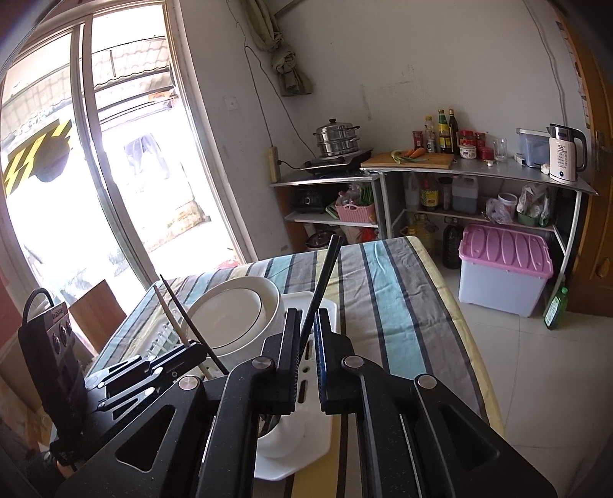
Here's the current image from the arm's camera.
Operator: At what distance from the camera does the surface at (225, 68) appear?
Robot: 1049 millimetres
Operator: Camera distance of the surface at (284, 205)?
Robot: 1632 millimetres
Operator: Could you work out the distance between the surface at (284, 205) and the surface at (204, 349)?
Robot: 1513 millimetres
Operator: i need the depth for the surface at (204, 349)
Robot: 187 millimetres
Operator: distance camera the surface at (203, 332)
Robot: 304 millimetres
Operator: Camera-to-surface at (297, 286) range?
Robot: 447 millimetres
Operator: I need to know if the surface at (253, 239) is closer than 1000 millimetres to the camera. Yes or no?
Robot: No
